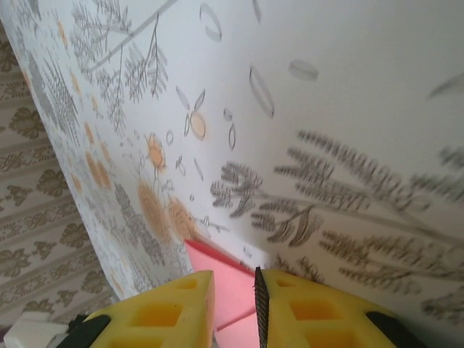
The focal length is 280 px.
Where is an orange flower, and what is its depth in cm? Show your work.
Position in the image: (152, 208)
Edges: (139, 183), (168, 242)
Apparent span = sqrt((168 - 139)^2 + (242 - 183)^2) = 66 px
Actual span: about 4.2 cm
Depth = focal length * actual span / apparent span = 280 * 4.2 / 66 = 17.8 cm
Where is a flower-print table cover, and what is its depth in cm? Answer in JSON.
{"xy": [288, 132], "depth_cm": 6.8}
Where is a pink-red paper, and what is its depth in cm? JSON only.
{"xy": [235, 324], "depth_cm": 13.0}
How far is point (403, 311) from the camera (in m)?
0.060
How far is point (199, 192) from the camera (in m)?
0.117
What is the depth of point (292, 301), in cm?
7.0
